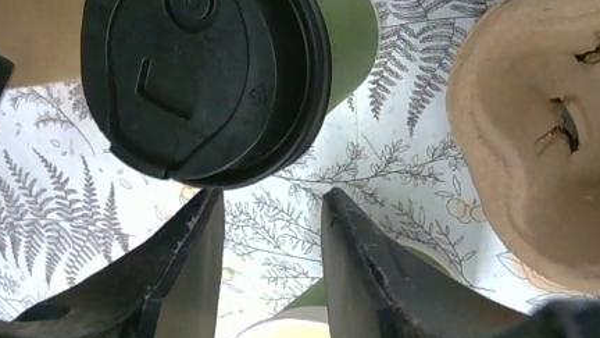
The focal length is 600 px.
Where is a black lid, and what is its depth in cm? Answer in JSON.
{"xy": [204, 43], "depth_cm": 17.9}
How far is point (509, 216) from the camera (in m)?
0.206
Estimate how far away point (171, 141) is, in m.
0.191
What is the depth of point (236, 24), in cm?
17.3
